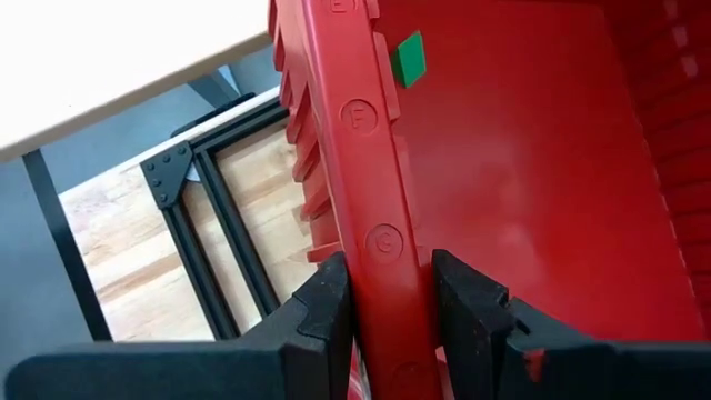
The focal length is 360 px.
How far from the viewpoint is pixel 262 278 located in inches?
15.92

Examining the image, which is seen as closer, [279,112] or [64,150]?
[279,112]

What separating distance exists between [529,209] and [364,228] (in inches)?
7.66

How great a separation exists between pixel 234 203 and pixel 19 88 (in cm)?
28.7

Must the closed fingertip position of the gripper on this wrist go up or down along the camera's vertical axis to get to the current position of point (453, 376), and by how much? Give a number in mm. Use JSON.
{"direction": "down", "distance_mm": 20}

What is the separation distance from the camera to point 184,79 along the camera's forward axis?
0.43m

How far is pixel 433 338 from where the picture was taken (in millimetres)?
89

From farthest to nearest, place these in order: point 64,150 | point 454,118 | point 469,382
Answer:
point 64,150 > point 454,118 > point 469,382

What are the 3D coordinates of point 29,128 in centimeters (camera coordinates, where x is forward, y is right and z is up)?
(41.2, -38.1, 8.7)

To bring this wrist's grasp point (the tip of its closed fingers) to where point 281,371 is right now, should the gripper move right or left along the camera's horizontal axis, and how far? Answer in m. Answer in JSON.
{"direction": "left", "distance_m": 0.018}

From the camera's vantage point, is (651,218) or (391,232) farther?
(651,218)

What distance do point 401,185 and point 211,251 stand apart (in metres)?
0.38

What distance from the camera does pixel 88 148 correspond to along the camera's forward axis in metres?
1.41

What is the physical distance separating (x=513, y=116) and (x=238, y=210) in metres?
0.31

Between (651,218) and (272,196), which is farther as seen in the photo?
(272,196)

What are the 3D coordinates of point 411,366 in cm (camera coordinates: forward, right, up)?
(8.7, 1.3, -3.9)

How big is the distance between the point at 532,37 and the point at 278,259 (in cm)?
32.9

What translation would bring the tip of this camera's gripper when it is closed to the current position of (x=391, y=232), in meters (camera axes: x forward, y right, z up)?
(-0.021, -0.002, 0.012)

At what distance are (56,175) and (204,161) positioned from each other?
4.623ft

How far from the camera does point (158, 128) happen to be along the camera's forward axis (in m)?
1.40

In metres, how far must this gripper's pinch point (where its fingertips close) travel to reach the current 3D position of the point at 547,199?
0.19

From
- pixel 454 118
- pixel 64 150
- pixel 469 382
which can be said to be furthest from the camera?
pixel 64 150

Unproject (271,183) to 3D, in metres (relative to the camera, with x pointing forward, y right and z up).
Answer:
(0.431, -0.104, 0.024)

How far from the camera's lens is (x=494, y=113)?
0.811 ft

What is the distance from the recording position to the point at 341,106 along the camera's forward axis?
9.0 centimetres

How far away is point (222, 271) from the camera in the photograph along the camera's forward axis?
1.373 feet

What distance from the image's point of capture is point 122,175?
0.44 m
